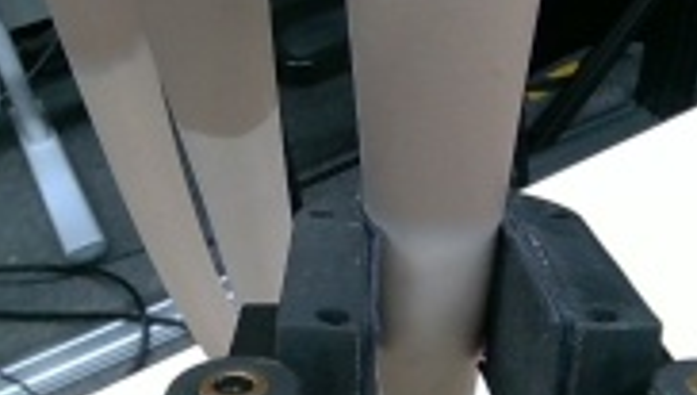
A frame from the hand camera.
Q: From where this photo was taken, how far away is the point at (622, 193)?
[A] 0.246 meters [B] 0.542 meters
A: [B]
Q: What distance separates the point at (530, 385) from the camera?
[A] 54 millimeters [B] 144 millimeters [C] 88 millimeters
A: [C]
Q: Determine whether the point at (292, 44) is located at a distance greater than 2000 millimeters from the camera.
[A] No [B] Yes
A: [A]
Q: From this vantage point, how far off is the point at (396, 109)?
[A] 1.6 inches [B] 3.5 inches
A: [B]
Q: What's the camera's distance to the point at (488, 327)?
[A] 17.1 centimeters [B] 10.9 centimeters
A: [B]
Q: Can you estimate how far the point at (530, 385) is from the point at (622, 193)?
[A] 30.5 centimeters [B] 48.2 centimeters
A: [B]
